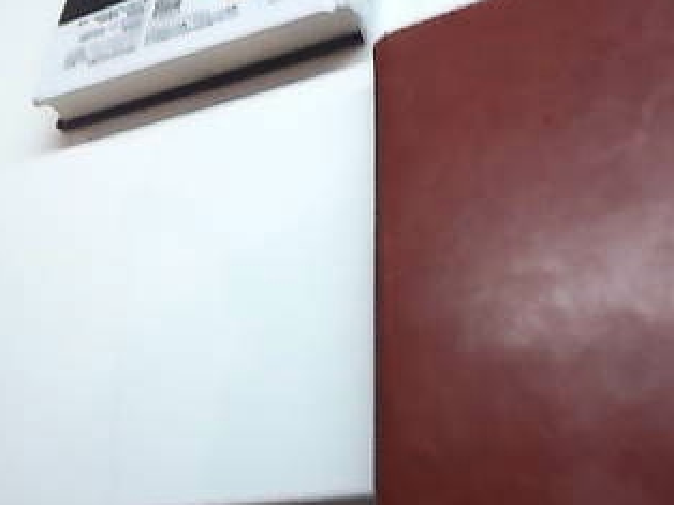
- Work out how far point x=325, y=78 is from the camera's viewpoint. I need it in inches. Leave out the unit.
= 16.2
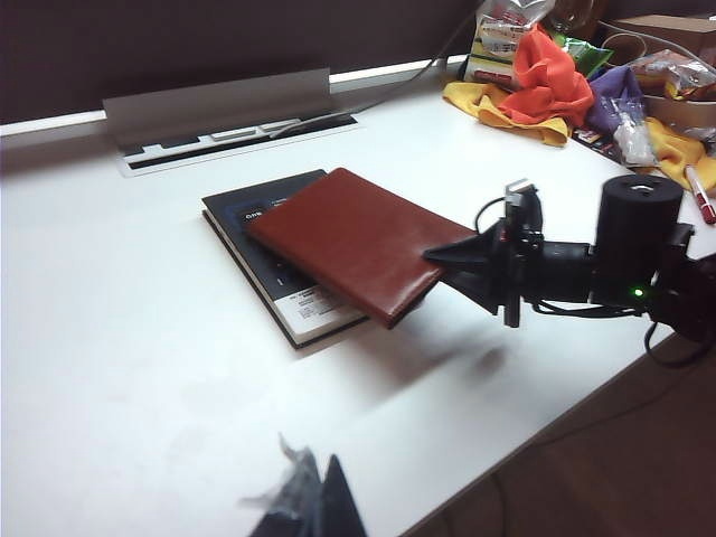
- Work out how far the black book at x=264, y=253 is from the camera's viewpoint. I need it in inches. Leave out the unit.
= 22.7
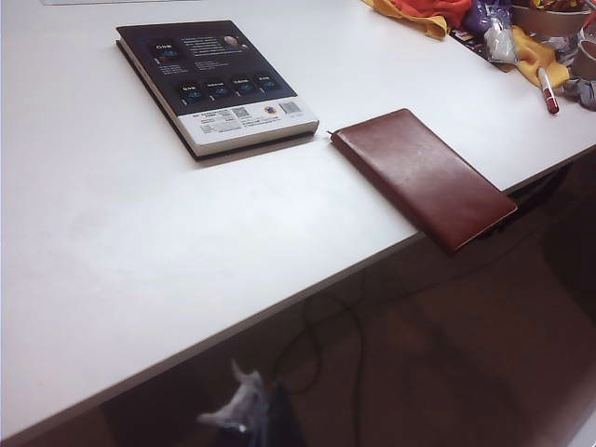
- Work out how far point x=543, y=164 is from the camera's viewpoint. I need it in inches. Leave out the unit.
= 26.9
